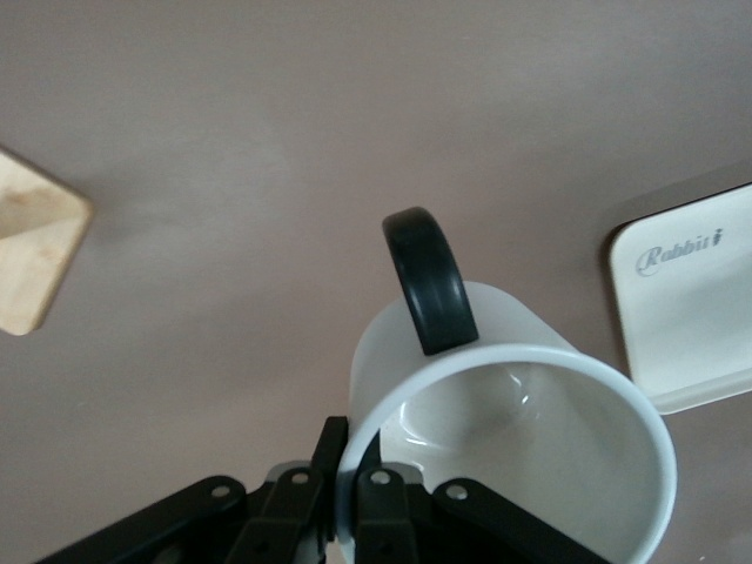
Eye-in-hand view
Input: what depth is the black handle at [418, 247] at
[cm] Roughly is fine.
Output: 12 centimetres
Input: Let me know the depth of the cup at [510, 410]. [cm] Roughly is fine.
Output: 20 centimetres
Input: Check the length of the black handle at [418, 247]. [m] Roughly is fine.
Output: 0.04 metres
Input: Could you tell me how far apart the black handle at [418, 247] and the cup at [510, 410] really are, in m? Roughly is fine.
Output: 0.12 metres
